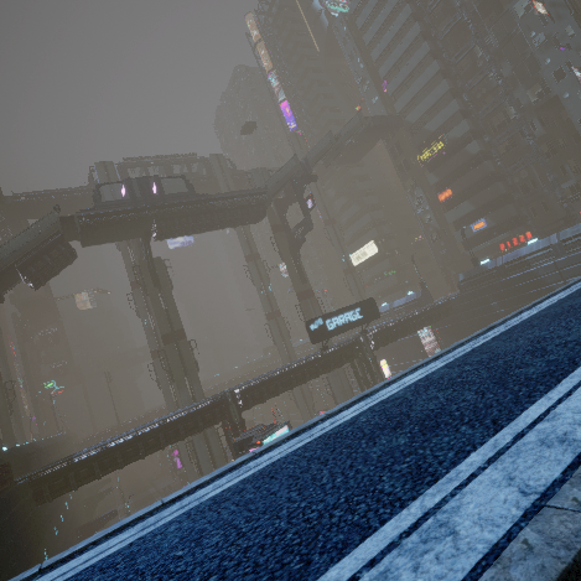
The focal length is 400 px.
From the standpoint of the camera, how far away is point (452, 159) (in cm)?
4879

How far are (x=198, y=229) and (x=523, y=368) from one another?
39876mm

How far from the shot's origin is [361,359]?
38674 mm

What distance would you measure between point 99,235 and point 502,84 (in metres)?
45.8

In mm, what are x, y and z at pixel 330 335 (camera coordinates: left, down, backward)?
(-3554, 3663, -34060)

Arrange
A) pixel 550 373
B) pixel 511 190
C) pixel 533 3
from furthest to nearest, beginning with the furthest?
pixel 511 190 → pixel 533 3 → pixel 550 373

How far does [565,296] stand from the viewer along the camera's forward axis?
8342mm

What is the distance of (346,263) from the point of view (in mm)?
65186

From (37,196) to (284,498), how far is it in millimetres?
58835

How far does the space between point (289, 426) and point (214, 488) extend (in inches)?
813

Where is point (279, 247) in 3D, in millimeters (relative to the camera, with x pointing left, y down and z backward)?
(1139, -5546, -49118)

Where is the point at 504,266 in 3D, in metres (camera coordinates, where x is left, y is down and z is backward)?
(-21.30, -2.38, -37.12)

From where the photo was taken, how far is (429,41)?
47493 millimetres

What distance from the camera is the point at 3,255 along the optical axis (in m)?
33.1

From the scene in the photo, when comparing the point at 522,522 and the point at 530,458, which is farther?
the point at 530,458

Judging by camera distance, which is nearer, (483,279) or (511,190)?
(483,279)

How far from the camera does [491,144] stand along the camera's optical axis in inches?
1770

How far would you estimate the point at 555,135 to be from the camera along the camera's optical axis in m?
41.8

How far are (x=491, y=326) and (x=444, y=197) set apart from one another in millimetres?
48416

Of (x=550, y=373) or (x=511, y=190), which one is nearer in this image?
(x=550, y=373)

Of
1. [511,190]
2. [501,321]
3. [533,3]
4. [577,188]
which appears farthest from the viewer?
[511,190]

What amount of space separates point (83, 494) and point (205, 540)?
238 ft

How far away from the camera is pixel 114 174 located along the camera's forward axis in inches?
2148
